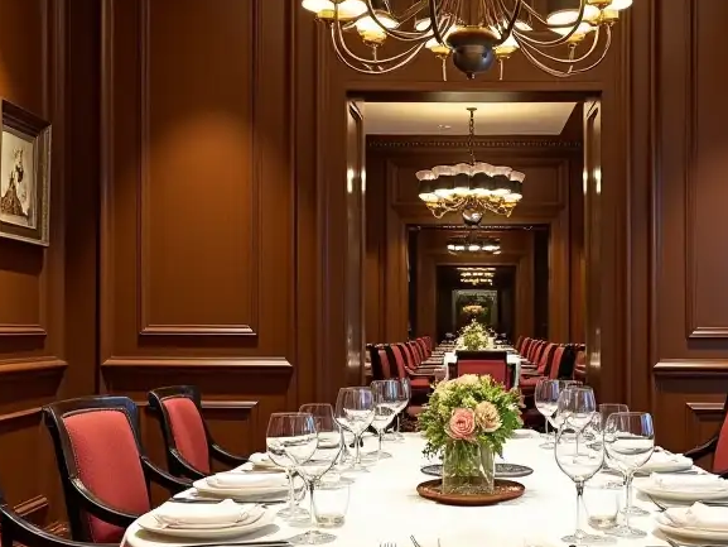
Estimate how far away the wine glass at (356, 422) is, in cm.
265.0
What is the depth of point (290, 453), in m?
2.070
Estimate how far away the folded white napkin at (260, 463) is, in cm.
280.5
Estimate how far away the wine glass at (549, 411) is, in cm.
279.7
